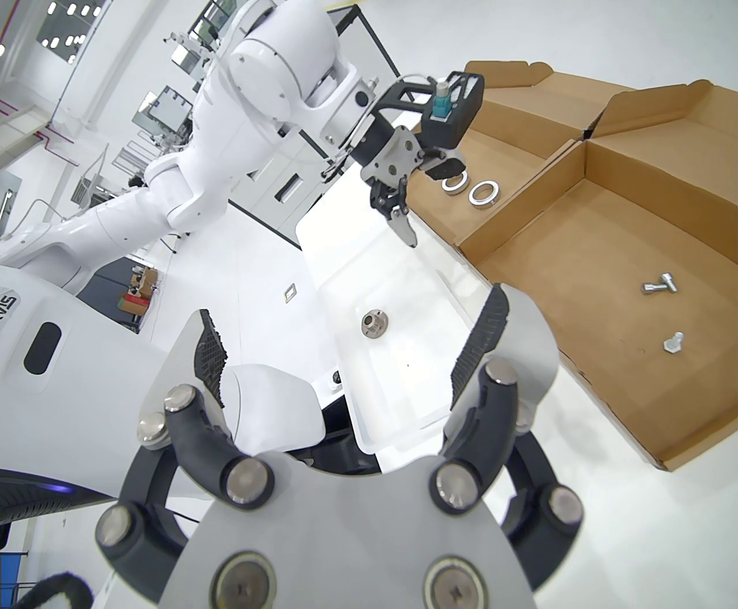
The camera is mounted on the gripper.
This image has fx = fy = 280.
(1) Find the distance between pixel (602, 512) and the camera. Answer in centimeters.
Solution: Pixel (602, 512) sits about 23.9 centimeters away.
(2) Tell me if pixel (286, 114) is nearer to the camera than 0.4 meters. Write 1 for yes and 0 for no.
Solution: 1
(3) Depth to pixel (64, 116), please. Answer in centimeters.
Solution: The camera is 480.8 centimeters from pixel (64, 116).
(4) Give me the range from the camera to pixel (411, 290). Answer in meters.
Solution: Pixel (411, 290) sits about 0.503 meters away.
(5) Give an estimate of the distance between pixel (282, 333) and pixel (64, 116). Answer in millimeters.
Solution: About 6570 millimeters, straight-line.
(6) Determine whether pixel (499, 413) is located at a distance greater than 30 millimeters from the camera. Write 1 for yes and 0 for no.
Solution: 1
